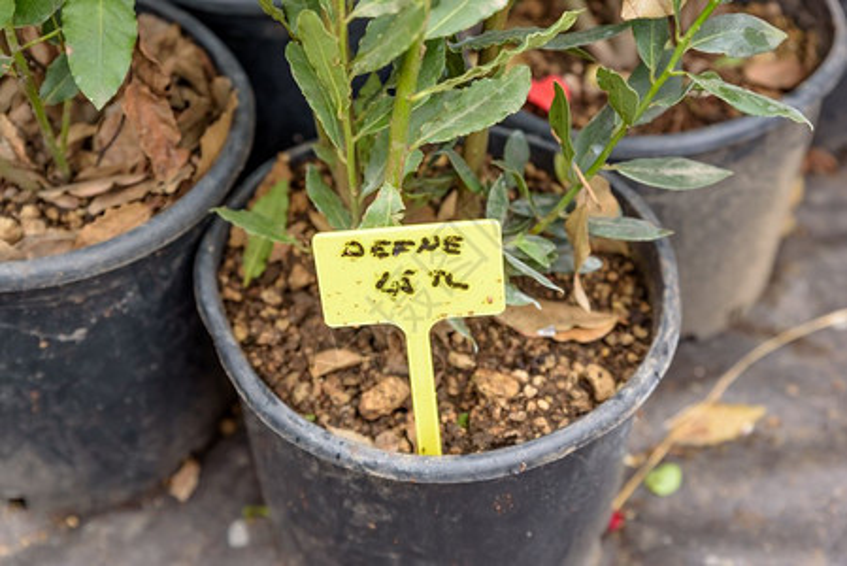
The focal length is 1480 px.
the pot rim seen at <432, 465> z distance from camera (centimetres): 70.2
the fallen dry leaf seen at <559, 321> z distance from camera (centimetres): 77.7
pixel <798, 365> z distance from camera (centimetres): 99.9
the small stone in soil seen at <383, 399> z distance from camera (centimetres): 75.4
pixel <116, 457> z distance from camera (centimetres): 87.6
the yellow plastic plant label seen at <412, 291> z distance from camera (centimetres): 67.5
